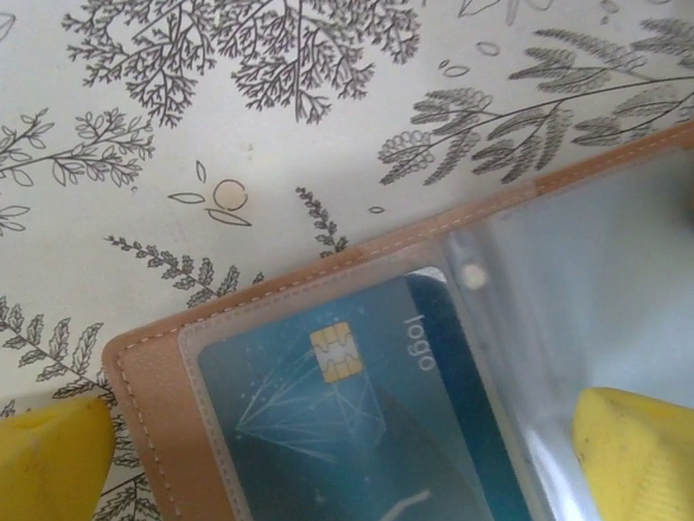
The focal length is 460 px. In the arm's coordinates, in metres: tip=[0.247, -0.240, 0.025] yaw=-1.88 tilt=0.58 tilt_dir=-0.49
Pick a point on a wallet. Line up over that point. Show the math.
Wallet: at (390, 386)
Going straight down, the gripper lands at: (337, 407)
Gap right in the image ~ 0.012 m
Gap up in the image ~ 0.005 m
Image right, in the arm's axes = (cos(yaw), sin(yaw)) = (cos(-1.88), sin(-1.88)) = (-0.304, -0.953)
Image up, in the arm's axes = (-sin(yaw), cos(yaw)) = (0.953, -0.304)
Move = gap right * image right + gap up * image up = 0.012 * (-0.304, -0.953) + 0.005 * (0.953, -0.304) = (0.001, -0.013) m
New position = tip + move = (0.247, -0.240) + (0.001, -0.013) = (0.248, -0.253) m
Distance to move = sqrt(0.001**2 + (-0.013)**2) = 0.013 m
Already lined up (within 0.02 m)? 0.013 < 0.02, so yes
